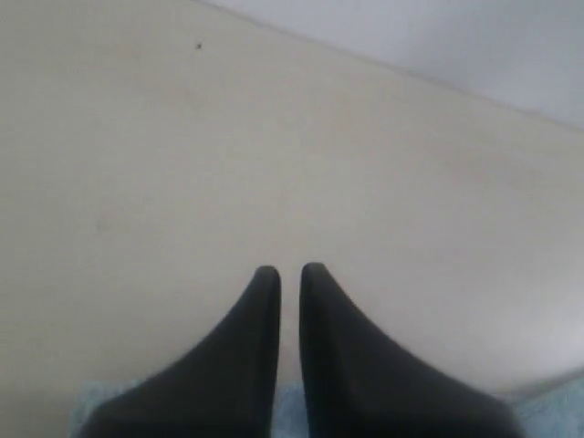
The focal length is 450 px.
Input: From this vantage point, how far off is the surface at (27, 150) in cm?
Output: about 25.0 cm
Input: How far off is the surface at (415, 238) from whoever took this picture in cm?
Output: about 35.8 cm
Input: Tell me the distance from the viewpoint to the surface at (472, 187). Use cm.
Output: about 42.3 cm
